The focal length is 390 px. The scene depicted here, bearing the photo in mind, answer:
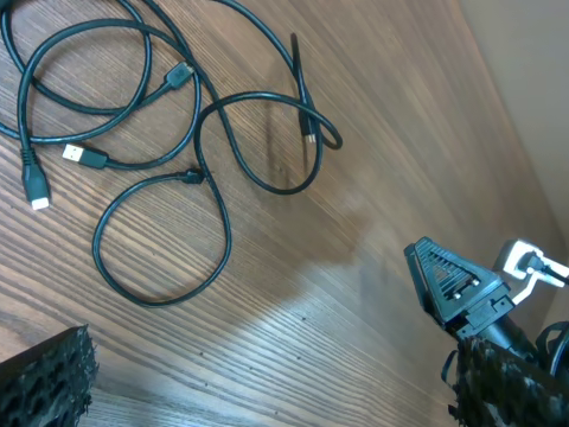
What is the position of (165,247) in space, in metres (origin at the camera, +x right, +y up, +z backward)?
(-0.109, -0.031, -0.352)

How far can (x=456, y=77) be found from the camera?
0.58 m

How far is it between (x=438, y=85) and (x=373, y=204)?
0.21 metres

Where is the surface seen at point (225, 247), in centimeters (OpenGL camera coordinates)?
(-5.9, -3.4, -38.8)

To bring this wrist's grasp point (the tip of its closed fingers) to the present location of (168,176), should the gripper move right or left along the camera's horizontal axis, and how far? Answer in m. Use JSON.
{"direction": "left", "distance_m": 0.101}

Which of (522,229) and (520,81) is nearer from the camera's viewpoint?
(520,81)

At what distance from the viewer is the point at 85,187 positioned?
0.30 meters

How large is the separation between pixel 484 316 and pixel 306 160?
0.776 ft

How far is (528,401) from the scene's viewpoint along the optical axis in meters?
0.07

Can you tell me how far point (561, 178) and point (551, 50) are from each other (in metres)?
0.32

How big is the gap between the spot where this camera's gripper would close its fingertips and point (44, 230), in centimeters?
27.0

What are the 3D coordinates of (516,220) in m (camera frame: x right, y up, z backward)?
(0.468, -0.013, -0.775)

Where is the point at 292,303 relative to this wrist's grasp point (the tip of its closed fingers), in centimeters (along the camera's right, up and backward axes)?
(1.1, -7.2, -35.9)

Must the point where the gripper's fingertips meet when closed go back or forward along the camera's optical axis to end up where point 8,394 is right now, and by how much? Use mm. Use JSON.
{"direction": "back", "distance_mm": 29}

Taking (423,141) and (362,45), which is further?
(423,141)

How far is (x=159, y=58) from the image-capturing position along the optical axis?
12.74 inches

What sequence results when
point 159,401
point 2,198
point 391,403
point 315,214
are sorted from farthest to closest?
1. point 391,403
2. point 315,214
3. point 159,401
4. point 2,198

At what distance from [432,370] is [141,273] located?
0.55 m

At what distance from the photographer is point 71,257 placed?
0.31 metres

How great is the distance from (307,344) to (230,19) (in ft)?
1.22

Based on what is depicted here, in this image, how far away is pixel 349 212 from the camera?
1.597ft

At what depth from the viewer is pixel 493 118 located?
0.66 metres

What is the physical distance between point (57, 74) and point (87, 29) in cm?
4.0

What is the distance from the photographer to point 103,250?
0.32 meters

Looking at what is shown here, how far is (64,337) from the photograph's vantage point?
0.08 m

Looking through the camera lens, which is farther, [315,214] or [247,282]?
[315,214]

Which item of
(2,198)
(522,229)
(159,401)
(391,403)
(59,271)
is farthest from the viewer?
(522,229)
